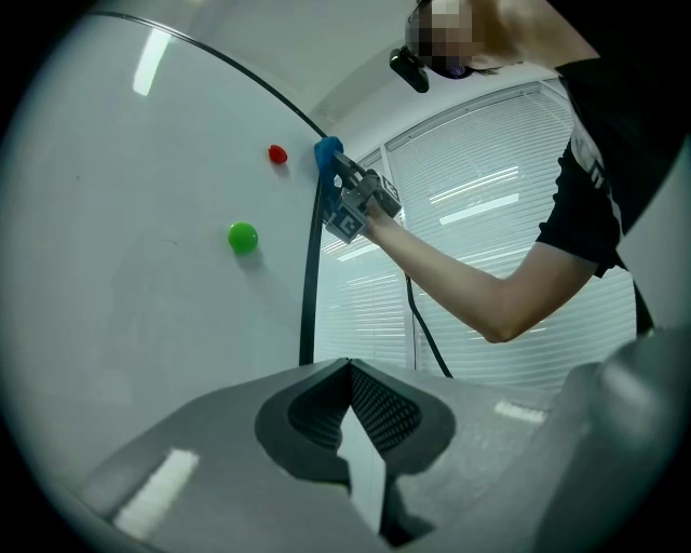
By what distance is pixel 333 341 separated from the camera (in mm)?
742

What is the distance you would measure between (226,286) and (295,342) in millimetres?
99

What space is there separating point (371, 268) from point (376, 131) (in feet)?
3.20

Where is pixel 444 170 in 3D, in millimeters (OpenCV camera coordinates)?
(399, -439, 546)

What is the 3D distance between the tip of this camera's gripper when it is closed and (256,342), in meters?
0.11

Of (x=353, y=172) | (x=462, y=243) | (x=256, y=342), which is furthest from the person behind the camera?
(x=462, y=243)

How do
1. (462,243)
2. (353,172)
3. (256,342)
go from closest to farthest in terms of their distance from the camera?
1. (256,342)
2. (353,172)
3. (462,243)

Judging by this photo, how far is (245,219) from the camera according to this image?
6.32 inches

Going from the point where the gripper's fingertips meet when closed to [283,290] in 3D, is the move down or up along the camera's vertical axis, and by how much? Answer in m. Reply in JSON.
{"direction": "up", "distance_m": 0.037}

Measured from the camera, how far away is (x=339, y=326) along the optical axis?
2.411ft

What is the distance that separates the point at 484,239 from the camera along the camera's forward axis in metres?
0.42

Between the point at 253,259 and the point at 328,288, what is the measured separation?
67.6cm

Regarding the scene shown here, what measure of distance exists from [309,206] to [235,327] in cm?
19.0

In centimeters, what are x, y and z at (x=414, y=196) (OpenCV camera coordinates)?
(28.1, -34.0, 62.2)

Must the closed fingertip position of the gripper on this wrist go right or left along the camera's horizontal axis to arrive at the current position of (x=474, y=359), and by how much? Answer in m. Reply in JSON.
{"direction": "right", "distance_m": 0.361}

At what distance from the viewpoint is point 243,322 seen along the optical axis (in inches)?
5.65

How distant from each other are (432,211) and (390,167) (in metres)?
0.35

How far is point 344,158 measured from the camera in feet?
0.81

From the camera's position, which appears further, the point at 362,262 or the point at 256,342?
the point at 362,262

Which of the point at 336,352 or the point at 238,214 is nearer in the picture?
the point at 238,214

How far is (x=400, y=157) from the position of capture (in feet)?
2.32

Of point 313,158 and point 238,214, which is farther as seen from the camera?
point 313,158

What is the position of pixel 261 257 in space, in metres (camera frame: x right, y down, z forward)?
(-0.096, -0.021, 0.170)

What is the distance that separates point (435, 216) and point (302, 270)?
1.835ft

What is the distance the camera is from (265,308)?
6.43 inches

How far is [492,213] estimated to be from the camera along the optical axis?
409 millimetres

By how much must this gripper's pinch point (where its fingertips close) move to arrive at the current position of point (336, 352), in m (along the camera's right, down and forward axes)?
(-0.060, 0.304, 0.608)
